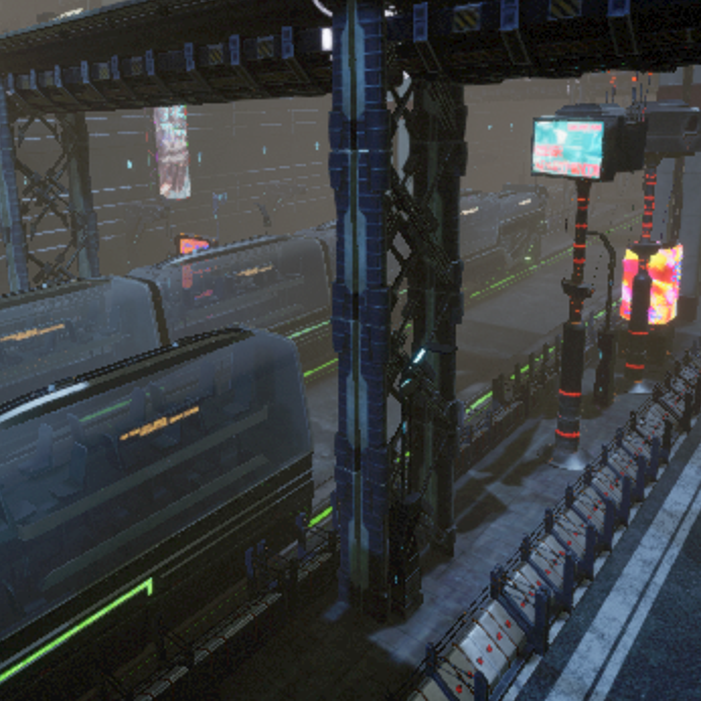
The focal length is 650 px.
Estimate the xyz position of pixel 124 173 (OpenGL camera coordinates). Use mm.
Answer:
(-13568, 10663, -36264)

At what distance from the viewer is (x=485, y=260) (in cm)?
3647

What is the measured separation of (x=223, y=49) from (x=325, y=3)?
2.43 meters

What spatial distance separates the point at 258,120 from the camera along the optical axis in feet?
144

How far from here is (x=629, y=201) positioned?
66.6m

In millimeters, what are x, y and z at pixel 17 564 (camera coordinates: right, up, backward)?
(-6577, -4124, -12578)

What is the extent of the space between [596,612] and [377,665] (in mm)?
4557

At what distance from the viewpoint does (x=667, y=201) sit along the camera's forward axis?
2977 centimetres

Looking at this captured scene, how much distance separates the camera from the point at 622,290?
1472 inches

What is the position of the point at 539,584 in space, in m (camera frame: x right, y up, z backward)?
(3.55, -4.42, -14.10)

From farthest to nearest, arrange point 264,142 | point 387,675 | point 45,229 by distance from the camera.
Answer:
point 264,142
point 45,229
point 387,675

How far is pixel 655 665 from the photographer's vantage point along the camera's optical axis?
13101 mm

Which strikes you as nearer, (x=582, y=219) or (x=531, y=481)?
(x=582, y=219)

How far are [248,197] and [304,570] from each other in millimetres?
35366

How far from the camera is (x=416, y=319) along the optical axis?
14.1 meters

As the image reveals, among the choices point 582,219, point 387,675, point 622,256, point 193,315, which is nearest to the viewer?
point 387,675

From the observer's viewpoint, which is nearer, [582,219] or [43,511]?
[43,511]

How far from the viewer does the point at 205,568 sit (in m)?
13.4

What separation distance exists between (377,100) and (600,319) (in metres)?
27.2

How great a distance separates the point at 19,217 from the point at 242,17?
11.6 m

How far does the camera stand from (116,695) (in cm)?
1284

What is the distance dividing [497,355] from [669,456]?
10.9 m

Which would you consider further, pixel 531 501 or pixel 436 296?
pixel 531 501
